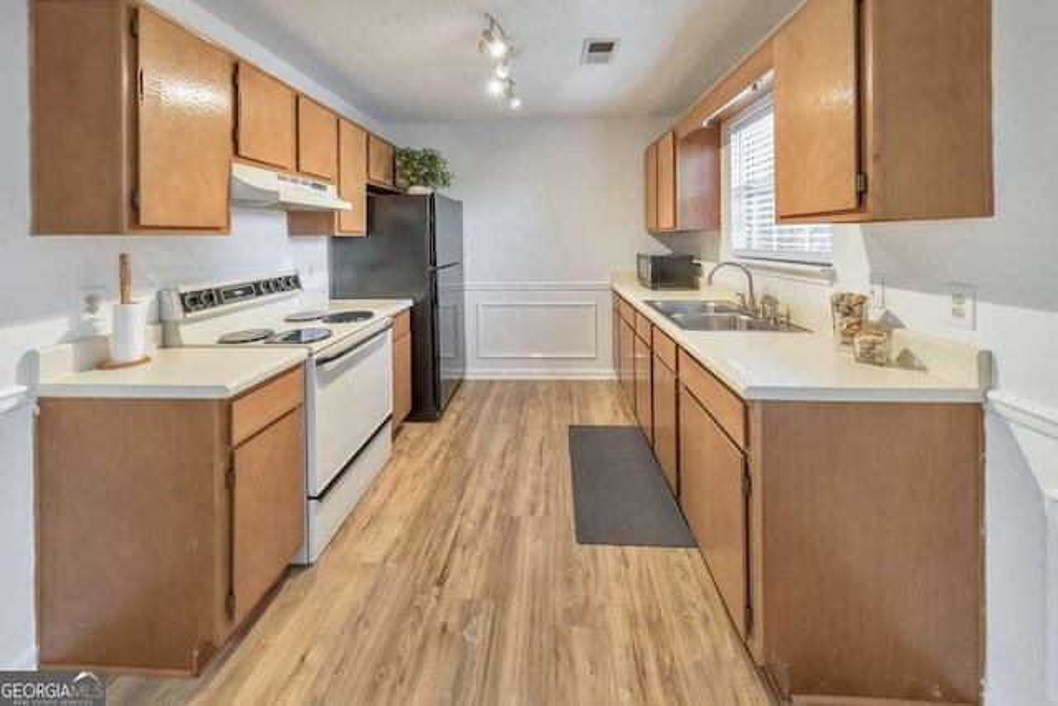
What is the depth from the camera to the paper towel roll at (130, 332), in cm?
210.0
